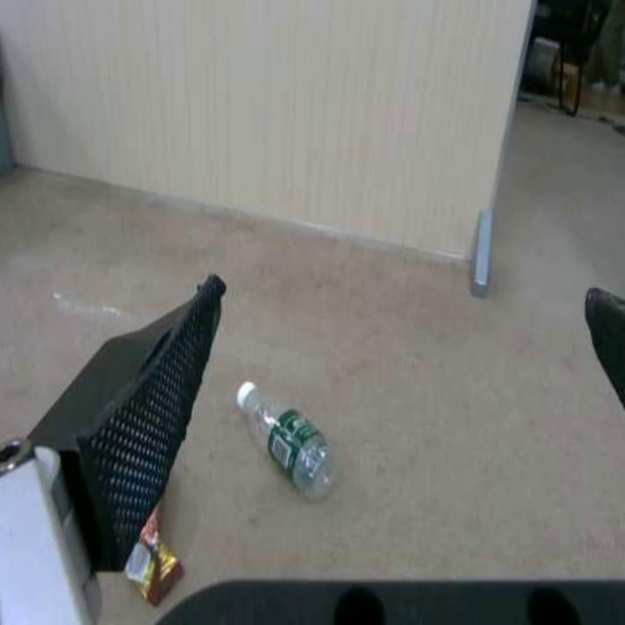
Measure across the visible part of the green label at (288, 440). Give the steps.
Physical size ≈ 4.4 cm
Endpoints: (272, 429), (300, 448)
Size in the image = sqrt((300 - 272)^2 + (448 - 429)^2) = 34 px
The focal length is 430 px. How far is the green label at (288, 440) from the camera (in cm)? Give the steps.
Distance from the camera = focal length * physical size / size in the image = 430 * 4.4 / 34 = 55.6 cm
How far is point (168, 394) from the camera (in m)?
0.094
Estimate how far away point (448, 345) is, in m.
0.858
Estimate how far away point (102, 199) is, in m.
1.077
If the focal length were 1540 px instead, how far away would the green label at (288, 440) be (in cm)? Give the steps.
Distance from the camera = focal length * physical size / size in the image = 1540 * 4.4 / 34 = 199.3 cm
